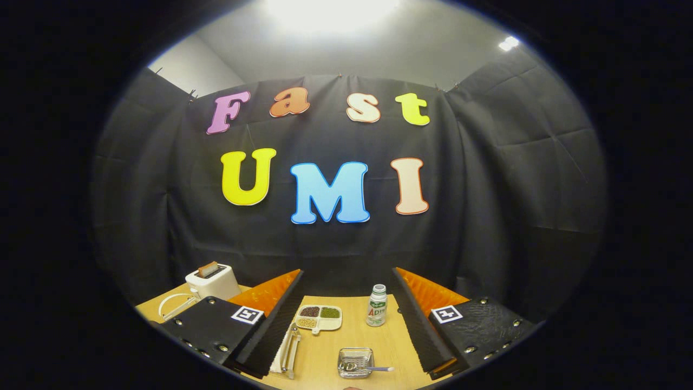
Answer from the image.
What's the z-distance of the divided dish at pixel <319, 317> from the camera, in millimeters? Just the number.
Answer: 467
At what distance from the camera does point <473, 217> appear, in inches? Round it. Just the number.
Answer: 27
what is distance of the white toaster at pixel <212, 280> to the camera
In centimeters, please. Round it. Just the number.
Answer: 40
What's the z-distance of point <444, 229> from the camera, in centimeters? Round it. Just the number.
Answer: 78
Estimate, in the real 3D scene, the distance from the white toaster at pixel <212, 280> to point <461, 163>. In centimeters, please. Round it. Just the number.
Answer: 121
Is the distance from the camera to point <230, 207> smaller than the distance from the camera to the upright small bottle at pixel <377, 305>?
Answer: no
